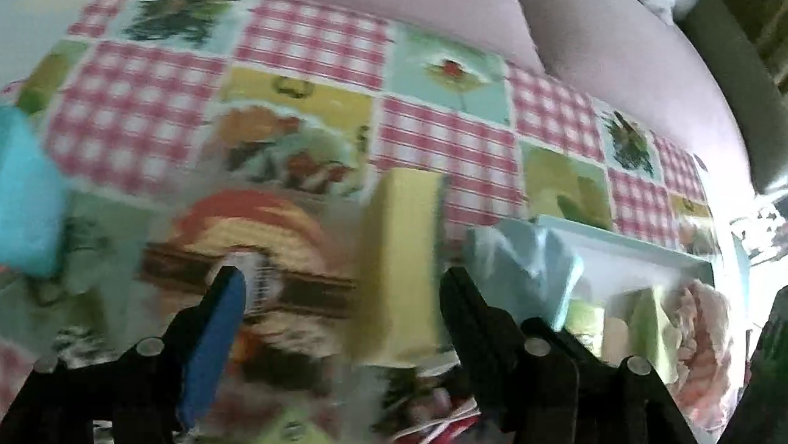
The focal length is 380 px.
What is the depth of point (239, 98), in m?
0.26
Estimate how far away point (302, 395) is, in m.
0.14
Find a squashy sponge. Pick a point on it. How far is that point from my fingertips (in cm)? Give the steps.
Where the fingertips would meet: at (339, 275), depth: about 13.1 cm
Squashy sponge: at (403, 271), depth: about 15.4 cm
Forward = object depth - fingertip depth = 15.4 - 13.1 = 2.3 cm
Right of the fingertips: about 2.7 cm
Down from the fingertips: about 0.5 cm
Distance = sqrt(forward^2 + right^2 + down^2) = sqrt(2.3^2 + 2.7^2 + 0.5^2) = 3.6 cm
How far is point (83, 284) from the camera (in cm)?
18.3
